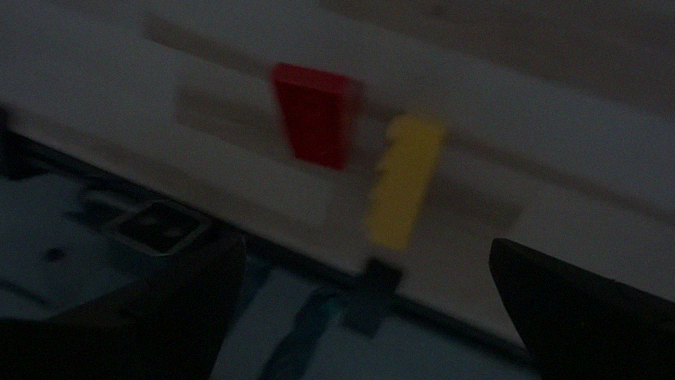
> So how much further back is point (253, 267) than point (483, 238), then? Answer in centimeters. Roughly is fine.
5
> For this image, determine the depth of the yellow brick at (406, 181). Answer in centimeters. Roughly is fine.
16
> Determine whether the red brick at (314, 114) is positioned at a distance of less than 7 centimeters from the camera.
no
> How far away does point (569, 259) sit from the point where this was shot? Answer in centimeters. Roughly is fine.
18
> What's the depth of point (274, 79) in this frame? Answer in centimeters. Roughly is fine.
14
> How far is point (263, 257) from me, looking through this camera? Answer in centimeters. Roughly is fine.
24
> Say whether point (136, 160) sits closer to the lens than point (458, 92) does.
no
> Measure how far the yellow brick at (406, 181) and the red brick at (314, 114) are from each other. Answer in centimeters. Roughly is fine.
5
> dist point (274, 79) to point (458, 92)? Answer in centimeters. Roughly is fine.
9
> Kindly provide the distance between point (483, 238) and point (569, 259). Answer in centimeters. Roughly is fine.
5
